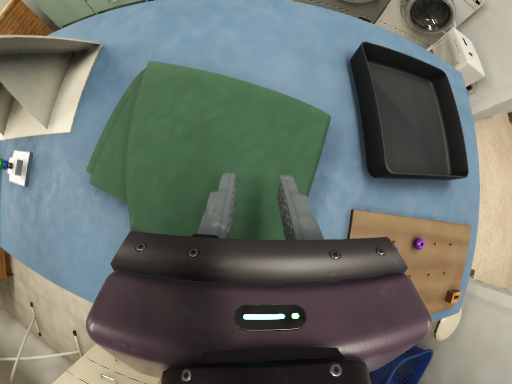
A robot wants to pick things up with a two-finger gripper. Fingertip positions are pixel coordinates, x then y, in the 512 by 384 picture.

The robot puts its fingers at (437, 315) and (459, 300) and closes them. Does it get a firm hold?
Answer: No

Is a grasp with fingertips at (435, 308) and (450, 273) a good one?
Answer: No

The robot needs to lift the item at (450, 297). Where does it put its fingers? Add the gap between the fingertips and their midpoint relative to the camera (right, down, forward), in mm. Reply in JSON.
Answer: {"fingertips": [[448, 305], [454, 284]], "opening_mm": 46, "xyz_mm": [392, 207, 259]}

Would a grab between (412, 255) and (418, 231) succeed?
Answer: Yes

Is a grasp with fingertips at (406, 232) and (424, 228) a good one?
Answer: No

